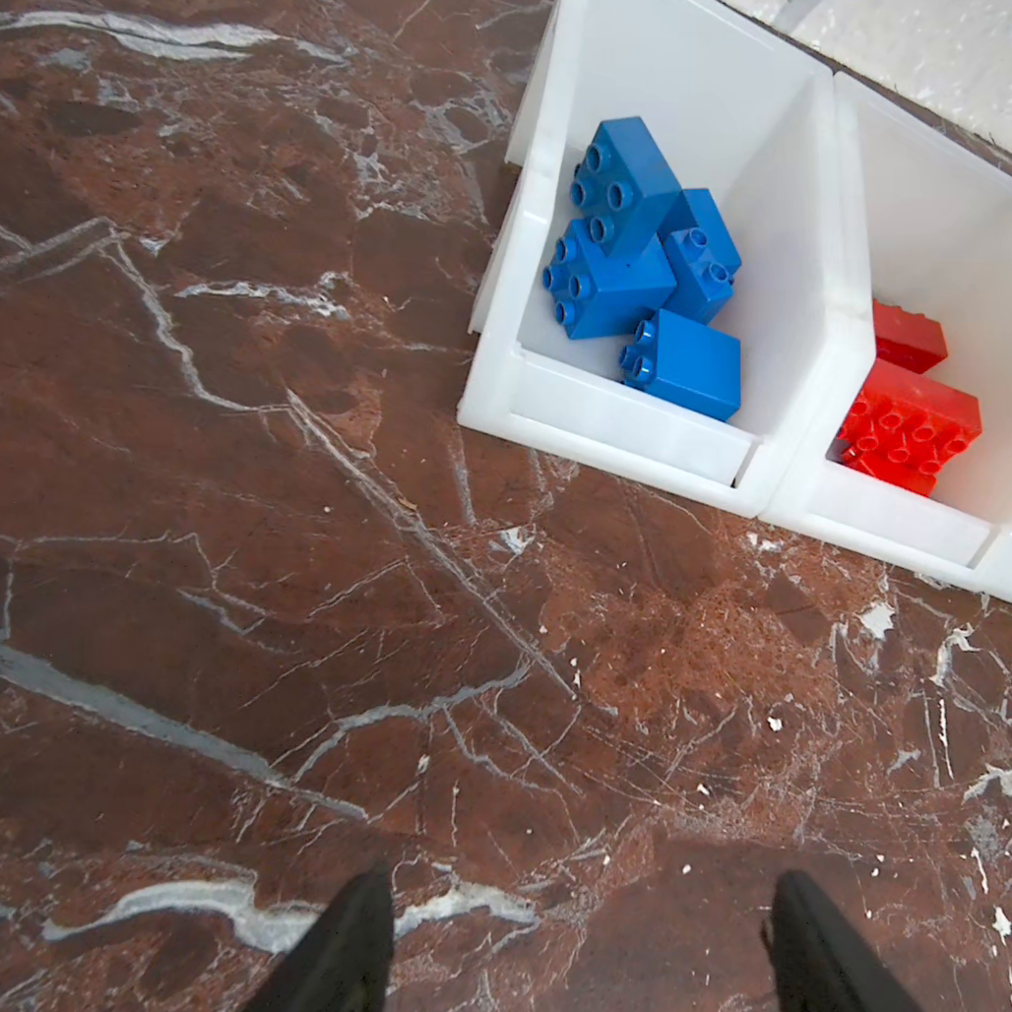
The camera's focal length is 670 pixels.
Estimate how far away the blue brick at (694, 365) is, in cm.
26.6
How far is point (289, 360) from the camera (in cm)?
23.4
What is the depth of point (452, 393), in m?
0.256
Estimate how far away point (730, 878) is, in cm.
23.6
